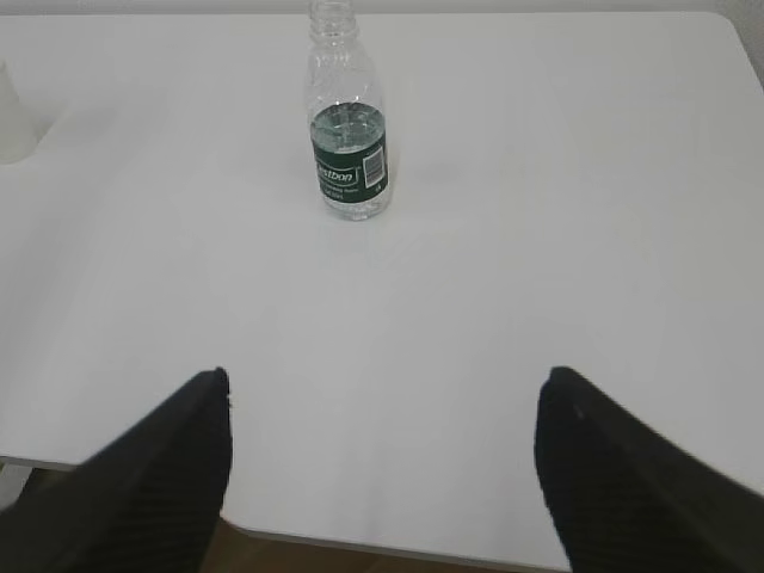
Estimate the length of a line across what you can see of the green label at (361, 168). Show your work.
Actual span ≈ 5.4 cm
Opposite edges: (318, 173), (386, 166)
Span in pixels = √((386 − 318)² + (173 − 166)²) = 68 px
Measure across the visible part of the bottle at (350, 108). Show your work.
Actual span ≈ 5.5 cm
Opposite edges: (308, 112), (383, 106)
Span in pixels = √((383 − 308)² + (112 − 106)²) = 75 px
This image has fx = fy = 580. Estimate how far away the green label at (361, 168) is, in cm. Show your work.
Distance from the camera = focal length × actual span ÷ span in pixels = 580 × 5.4 ÷ 68 = 46.1 cm
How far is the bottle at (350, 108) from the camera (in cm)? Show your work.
Distance from the camera = focal length × actual span ÷ span in pixels = 580 × 5.5 ÷ 75 = 42.5 cm
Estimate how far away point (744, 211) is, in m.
0.473
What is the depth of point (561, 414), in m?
0.104
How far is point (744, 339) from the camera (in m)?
0.401
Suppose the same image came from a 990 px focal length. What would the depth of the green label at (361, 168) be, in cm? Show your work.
Distance from the camera = focal length × actual span ÷ span in pixels = 990 × 5.4 ÷ 68 = 78.6 cm
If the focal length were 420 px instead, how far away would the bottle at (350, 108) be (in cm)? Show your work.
Distance from the camera = focal length × actual span ÷ span in pixels = 420 × 5.5 ÷ 75 = 30.8 cm
